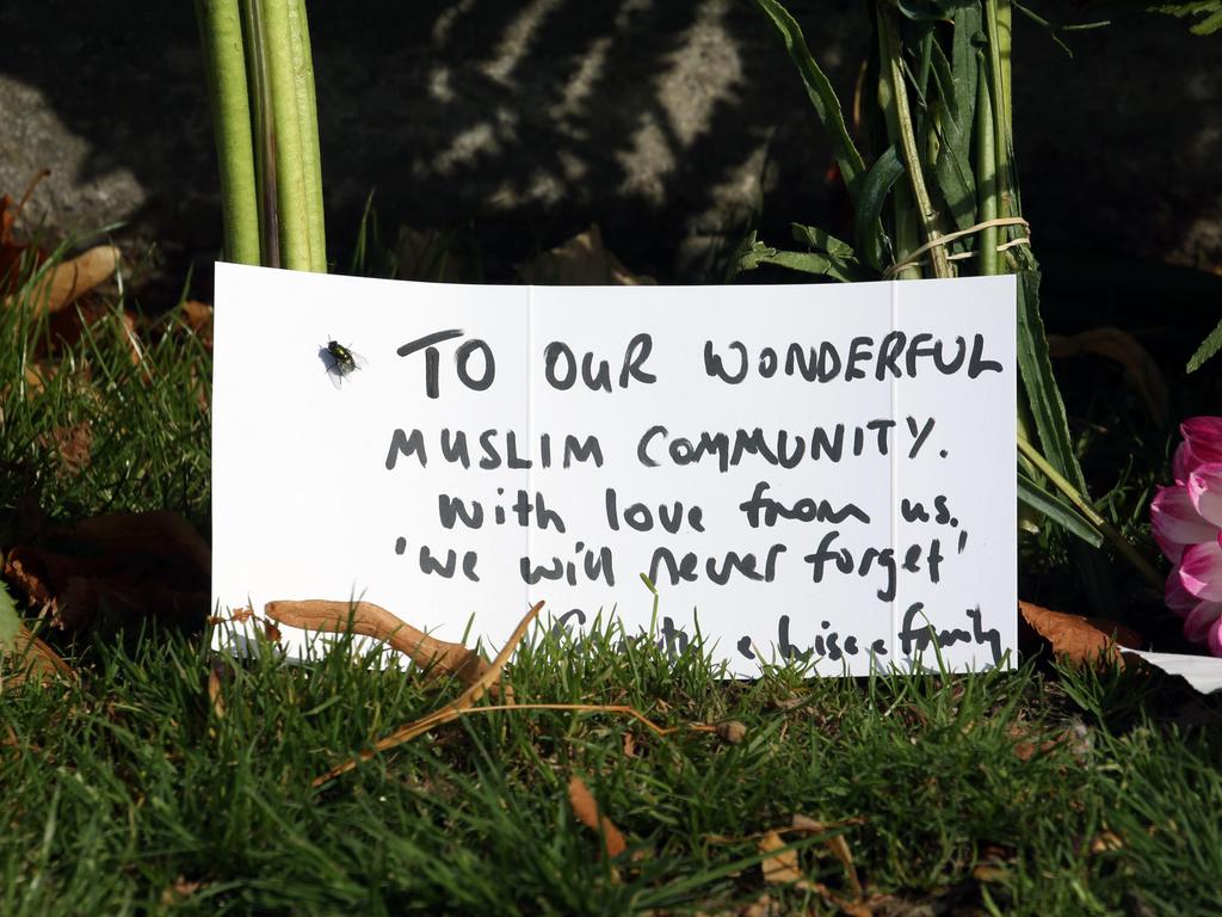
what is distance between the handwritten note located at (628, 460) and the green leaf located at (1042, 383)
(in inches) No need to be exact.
Roughly 4 in
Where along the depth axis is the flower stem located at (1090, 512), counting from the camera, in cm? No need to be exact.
Roughly 40 cm
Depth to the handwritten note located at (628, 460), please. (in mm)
Roughly 388 mm
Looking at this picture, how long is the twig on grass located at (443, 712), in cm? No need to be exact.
Roughly 5 cm
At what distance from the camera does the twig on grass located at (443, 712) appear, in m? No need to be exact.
Roughly 0.35 m
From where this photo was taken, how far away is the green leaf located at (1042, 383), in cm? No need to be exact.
Roughly 40 cm
